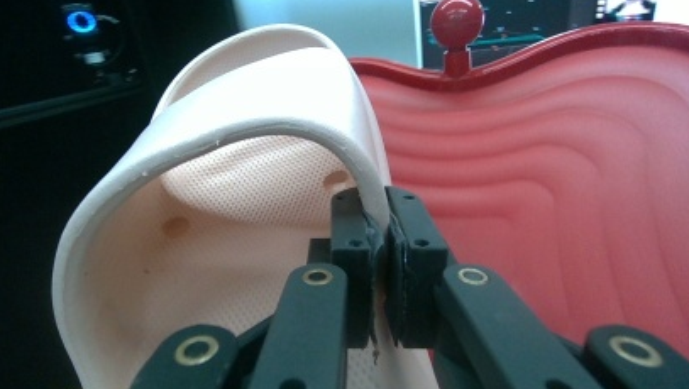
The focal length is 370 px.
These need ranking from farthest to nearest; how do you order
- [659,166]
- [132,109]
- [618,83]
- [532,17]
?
[532,17]
[132,109]
[618,83]
[659,166]

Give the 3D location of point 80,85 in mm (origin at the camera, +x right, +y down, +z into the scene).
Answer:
(-753, -311, 1033)

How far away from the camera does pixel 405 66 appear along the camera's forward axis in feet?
0.833

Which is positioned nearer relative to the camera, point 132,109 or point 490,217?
point 490,217

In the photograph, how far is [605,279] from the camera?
0.151 m

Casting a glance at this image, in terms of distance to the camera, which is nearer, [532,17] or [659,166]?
[659,166]

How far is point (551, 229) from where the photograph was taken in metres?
0.172

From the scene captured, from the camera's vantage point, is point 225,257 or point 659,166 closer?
point 225,257

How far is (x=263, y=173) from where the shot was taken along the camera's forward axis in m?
0.169

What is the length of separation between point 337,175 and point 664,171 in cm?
14.9

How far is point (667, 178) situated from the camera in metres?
0.165

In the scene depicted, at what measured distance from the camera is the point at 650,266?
14.8 centimetres

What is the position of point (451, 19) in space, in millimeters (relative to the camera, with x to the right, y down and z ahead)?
(64, -105, 220)

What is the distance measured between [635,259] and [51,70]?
127.3 centimetres

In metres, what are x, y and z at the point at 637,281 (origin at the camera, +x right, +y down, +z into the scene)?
(0.117, 0.035, 0.147)

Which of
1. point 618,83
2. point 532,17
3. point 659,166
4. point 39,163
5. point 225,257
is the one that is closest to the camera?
point 225,257

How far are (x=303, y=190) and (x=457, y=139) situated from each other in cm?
10.6

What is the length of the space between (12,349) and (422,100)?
3.835ft

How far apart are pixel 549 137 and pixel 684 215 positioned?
68 millimetres

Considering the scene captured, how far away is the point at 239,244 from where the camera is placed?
0.498 feet

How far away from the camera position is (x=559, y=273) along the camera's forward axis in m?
0.159

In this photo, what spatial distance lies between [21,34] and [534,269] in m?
1.241

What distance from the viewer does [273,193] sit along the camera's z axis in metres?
0.167
